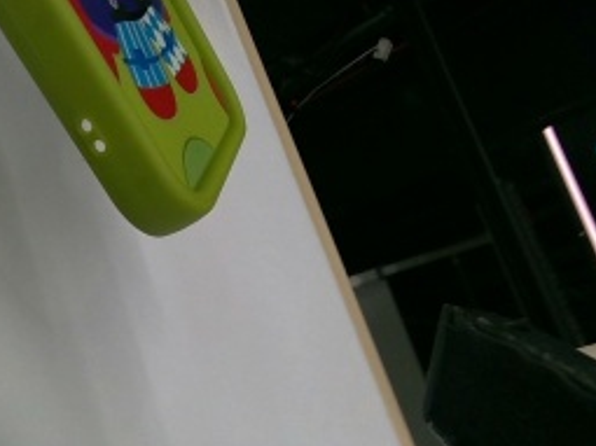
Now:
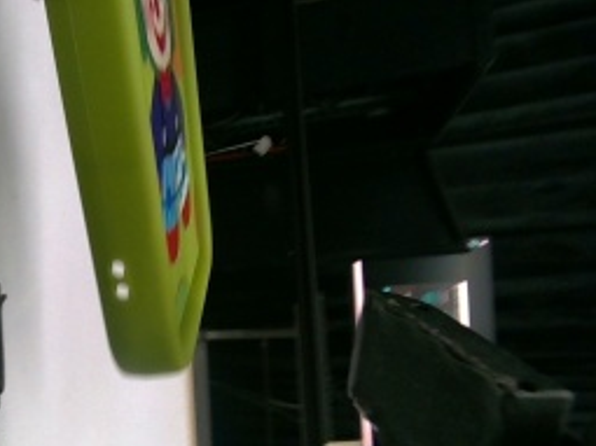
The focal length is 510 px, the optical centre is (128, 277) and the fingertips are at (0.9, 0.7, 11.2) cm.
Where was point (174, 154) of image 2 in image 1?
[142, 21]
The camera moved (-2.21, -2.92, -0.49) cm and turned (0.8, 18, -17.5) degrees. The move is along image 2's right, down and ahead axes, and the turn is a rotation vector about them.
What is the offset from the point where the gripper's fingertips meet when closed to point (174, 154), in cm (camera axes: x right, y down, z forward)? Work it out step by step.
In image 1: (142, 21)
Lens distortion: small
With the camera's turn undone = (142, 21) rotated by (-0.8, -18, 17.5) degrees = (59, 17)
Parallax in y = 17 − 154 = -137 px
Pixels from centre = 17 − 277 = -260 px
Depth = (focal length × move down − pixels from centre × move ahead) ÷ parallax = (510 × (-2.92) − (-260) × (-0.49)) ÷ (-137) = (-1489.2 − 127.4) ÷ (-137) = -1616.6 ÷ (-137) = 11.8 cm
Right of the camera = (x − centre x) × depth ÷ focal length = (174 − 128) × 11.8 ÷ 510 = 1.1 cm
Down from the camera = (y − centre y) × depth ÷ focal length = (154 − 277) × 11.8 ÷ 510 = -2.8 cm
Offset = (right, down, depth) − fingertips = (1.1, -2.8, 11.8) − (0.9, 0.7, 11.2) = (0.2, -3.5, 0.6) cm
If I closed now, would that point be between the fingertips? no
